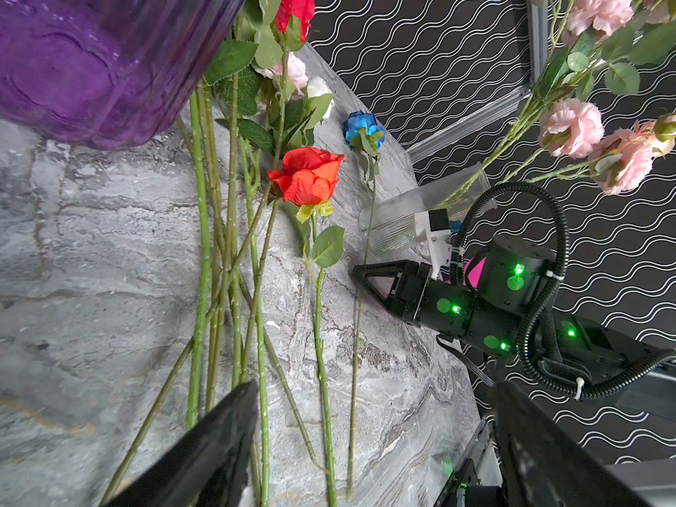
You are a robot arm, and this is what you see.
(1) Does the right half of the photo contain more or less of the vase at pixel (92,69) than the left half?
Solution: less
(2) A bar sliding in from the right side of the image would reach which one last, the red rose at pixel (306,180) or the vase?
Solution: the vase
